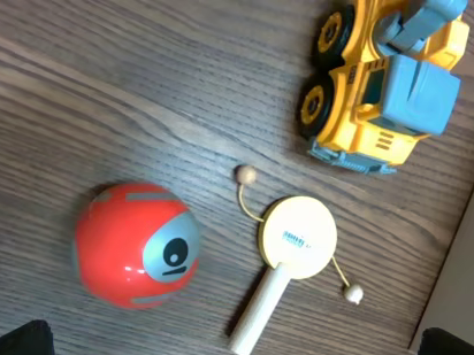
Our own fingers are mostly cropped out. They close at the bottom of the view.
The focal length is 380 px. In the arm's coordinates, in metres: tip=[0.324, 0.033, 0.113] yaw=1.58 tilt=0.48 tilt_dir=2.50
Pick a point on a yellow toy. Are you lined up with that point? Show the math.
Yellow toy: at (377, 103)
Spot straight below the gripper: (186, 270)
Gap right in the picture ≈ 0.089 m
Gap up in the picture ≈ 0.077 m
Picture right, in the arm's axes = (cos(yaw), sin(yaw)) = (cos(1.58), sin(1.58)) = (-0.009, 1.000)
Picture up, in the arm's axes = (-sin(yaw), cos(yaw)) = (-1.000, -0.009)
Move = gap right × picture right + gap up × picture up = 0.089 × (-0.009, 1.000) + 0.077 × (-1.000, -0.009) = (-0.078, 0.088) m
Target = tip + move = (0.324, 0.033) + (-0.078, 0.088) = (0.246, 0.121) m
Length of the move = √((-0.078)² + 0.088²) = 0.118 m
Lined up (within 0.02 m)? 0.118 ≥ 0.02, so no
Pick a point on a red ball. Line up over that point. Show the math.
Red ball: at (137, 234)
Spot straight below the gripper: (186, 270)
Gap right in the picture ≈ -0.022 m
Gap up in the picture ≈ 0.017 m
Picture right, in the arm's axes = (cos(yaw), sin(yaw)) = (cos(1.58), sin(1.58)) = (-0.009, 1.000)
Picture up, in the arm's axes = (-sin(yaw), cos(yaw)) = (-1.000, -0.009)
Move = gap right × picture right + gap up × picture up = -0.022 × (-0.009, 1.000) + 0.017 × (-1.000, -0.009) = (-0.017, -0.022) m
Target = tip + move = (0.324, 0.033) + (-0.017, -0.022) = (0.307, 0.011) m
Length of the move = √((-0.017)² + (-0.022)²) = 0.028 m
Lined up to begin with (within 0.02 m)? 0.028 ≥ 0.02, so no
